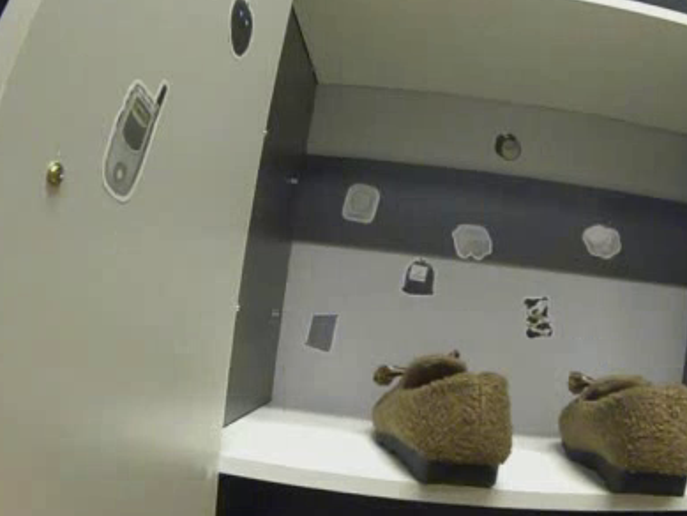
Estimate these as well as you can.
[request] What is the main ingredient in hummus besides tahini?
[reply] Chickpeas
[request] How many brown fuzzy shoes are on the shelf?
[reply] There are two brown fuzzy shoes on the shelf.
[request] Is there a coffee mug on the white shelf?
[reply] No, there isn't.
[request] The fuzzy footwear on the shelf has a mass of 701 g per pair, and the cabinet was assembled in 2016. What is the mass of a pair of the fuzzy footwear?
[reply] A pair has a mass of 701 g.
[request] From the camera, how far is the shoe cabinet at [530, 41] (cm)? Round it. Spell it out.
[reply] Fifty-six centimetres.
[request] Is pixel [445, 11] nearer the camera than pixel [80, 166] is?
[reply] No.
[request] What depth does the camera see pixel [438, 334] at (cm)? Round it. Spell it out.
[reply] Sixty-eight centimetres.
[request] Work out how far pixel [516, 32] is from the camera's viewpoint. Give it in cm. Round it. Spell it out.
[reply] Fifty-five centimetres.
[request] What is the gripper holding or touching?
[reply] Nothing that can be seen.
